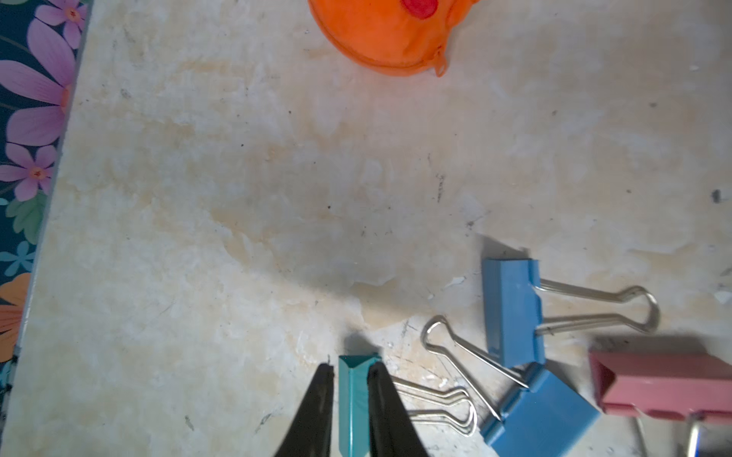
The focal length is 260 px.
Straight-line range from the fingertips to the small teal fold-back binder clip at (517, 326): 9 cm.
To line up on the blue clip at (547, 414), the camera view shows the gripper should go down.
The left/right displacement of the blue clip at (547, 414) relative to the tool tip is 10 cm right.
